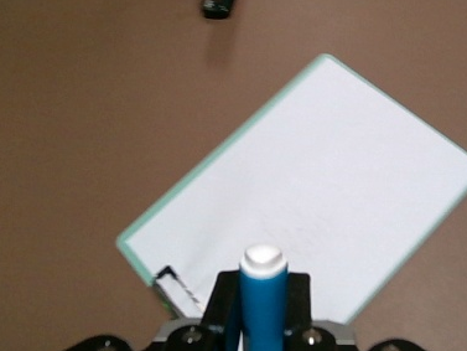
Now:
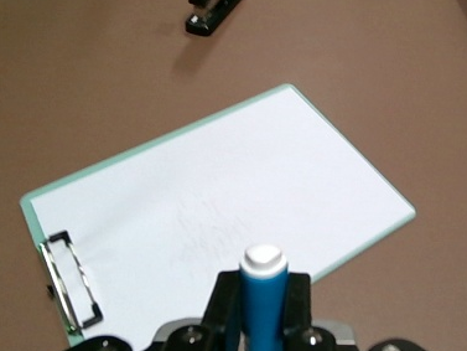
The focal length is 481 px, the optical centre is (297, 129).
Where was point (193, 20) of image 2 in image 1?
[210, 5]
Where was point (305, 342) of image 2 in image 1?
on the gripper
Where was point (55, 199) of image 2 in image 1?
[147, 234]
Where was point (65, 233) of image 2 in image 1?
[168, 268]
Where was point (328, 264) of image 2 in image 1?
[413, 242]
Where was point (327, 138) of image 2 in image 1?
[379, 106]
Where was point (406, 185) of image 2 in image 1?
out of view
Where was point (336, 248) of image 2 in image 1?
[417, 223]
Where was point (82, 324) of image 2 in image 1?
hidden
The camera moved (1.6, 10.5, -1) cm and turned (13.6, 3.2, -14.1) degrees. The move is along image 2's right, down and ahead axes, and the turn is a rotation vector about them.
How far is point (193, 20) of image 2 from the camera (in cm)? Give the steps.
Same point in image 1: (210, 5)
Lens distortion: small
Without the rotation = (210, 5) rotated by (-13.6, -3.2, 14.1) degrees = (204, 100)
Shift in y = 100 - 20 = 80 px
Pixels from centre = 100 - 129 = -29 px
Depth = (focal length × move down - pixels from centre × move ahead) / shift = (481 × 10.5 - (-29) × (-1)) / 80 = (5050.5 - 29) / 80 = 5021.5 / 80 = 62.8 cm
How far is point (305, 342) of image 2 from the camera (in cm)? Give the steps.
Same point in image 1: it moves with the camera, so can't triangulate
Depth ≈ 11.6 cm
